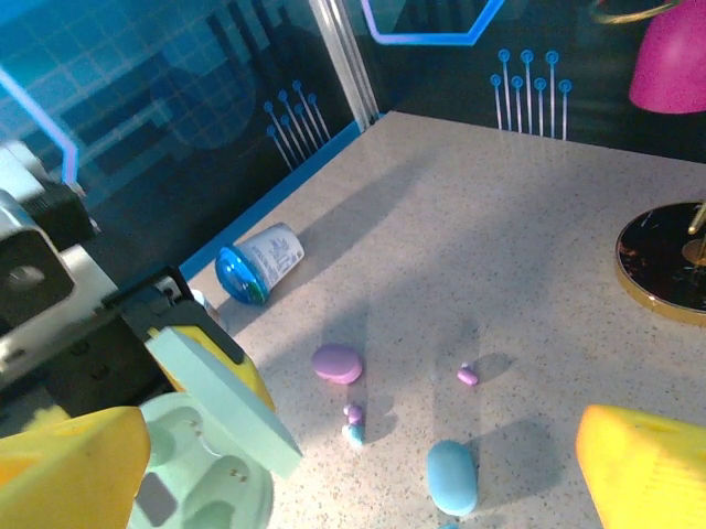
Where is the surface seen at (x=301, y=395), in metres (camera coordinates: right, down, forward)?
(-0.062, 0.148, 0.505)

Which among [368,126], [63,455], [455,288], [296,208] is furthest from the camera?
[368,126]

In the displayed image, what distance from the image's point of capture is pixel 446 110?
2.560 ft

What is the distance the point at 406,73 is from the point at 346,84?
5.44 inches

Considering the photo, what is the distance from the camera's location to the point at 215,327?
0.566 ft

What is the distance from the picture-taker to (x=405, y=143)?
789 mm

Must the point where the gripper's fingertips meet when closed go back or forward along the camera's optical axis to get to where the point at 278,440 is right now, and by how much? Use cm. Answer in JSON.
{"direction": "forward", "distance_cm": 2.9}

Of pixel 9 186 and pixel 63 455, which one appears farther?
pixel 9 186

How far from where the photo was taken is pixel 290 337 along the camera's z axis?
0.570 metres

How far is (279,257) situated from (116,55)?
37.1 centimetres

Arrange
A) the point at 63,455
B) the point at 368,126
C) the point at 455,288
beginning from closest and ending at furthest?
the point at 63,455 → the point at 455,288 → the point at 368,126

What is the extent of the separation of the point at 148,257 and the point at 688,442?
79.7 centimetres

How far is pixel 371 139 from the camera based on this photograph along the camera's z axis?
33.24 inches

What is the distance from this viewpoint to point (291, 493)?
43.1 cm

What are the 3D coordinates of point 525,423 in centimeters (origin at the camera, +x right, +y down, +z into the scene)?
(15.9, 14.4, 39.9)

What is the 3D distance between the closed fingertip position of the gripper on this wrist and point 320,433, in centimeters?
39.8

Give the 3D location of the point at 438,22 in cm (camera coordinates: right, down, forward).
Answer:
(13.1, -38.4, 66.7)

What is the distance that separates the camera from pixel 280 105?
0.807m

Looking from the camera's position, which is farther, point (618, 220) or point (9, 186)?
point (618, 220)

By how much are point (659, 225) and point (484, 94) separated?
1.147 ft

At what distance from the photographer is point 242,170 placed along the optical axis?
804 mm

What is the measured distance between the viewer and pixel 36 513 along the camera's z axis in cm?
6.4

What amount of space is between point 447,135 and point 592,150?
243 mm

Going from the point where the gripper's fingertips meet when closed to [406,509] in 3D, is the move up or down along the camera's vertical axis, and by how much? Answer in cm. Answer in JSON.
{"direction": "down", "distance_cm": 18.2}

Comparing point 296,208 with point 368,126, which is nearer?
point 296,208

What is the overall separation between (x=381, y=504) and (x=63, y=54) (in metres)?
0.676

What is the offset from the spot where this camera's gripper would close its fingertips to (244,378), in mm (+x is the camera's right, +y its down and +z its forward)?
(-42, 6, 67)
